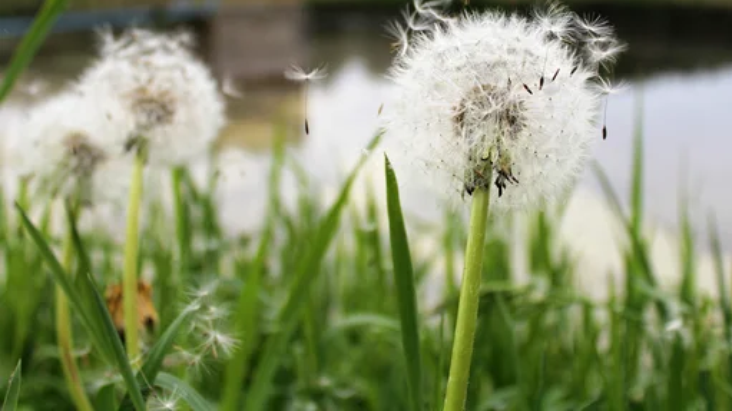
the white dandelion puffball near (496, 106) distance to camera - 25 cm
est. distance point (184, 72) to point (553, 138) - 15 cm
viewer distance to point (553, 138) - 25 cm
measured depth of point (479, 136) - 24 cm
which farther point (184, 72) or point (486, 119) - point (184, 72)
